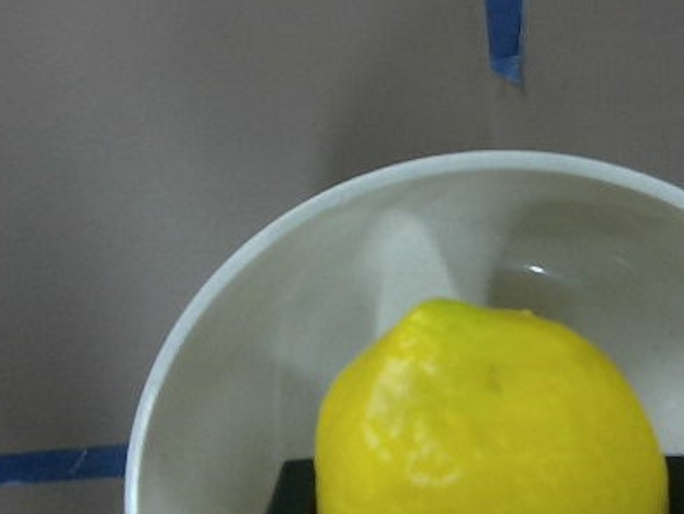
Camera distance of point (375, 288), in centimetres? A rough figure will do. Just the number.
22
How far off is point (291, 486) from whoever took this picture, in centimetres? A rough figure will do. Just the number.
15
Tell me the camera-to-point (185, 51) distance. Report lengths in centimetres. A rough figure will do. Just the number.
22
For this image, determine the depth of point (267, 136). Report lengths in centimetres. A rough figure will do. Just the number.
23
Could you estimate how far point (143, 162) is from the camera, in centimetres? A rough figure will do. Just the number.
23
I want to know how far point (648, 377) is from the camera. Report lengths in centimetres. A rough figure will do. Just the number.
22
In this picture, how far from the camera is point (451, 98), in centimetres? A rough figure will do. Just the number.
21
